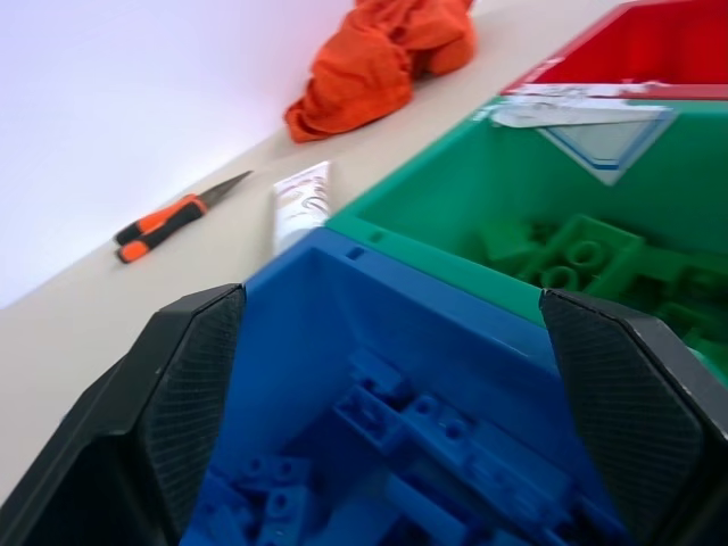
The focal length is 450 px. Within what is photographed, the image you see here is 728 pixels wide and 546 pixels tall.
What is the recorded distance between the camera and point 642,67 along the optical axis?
10.85 inches

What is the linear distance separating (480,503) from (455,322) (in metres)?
0.074

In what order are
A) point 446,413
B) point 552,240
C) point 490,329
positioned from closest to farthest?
point 490,329 < point 446,413 < point 552,240

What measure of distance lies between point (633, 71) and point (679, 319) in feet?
0.626

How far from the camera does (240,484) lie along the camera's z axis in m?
0.185

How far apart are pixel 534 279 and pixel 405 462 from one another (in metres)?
0.095

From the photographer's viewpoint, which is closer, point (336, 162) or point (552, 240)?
point (552, 240)

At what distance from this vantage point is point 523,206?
23.4cm

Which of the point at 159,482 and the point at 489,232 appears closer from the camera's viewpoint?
the point at 159,482

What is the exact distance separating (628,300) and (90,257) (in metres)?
0.556

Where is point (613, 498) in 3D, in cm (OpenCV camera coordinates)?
(4.2, 3.7, 7.3)

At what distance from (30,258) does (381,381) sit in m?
0.495

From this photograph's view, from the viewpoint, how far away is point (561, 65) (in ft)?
0.805

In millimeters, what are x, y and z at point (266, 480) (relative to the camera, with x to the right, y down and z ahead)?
(-38, 84, 183)

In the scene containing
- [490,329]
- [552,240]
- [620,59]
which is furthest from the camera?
[620,59]

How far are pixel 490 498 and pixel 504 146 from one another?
164 millimetres

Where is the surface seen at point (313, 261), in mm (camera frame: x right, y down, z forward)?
(-19, -6, 184)

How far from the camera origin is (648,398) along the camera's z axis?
6.5cm

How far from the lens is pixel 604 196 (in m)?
0.204

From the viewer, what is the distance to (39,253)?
50.4cm

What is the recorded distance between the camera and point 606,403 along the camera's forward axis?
0.075 metres

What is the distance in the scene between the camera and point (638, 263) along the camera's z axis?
18.8 cm

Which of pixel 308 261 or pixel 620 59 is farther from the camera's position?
pixel 620 59
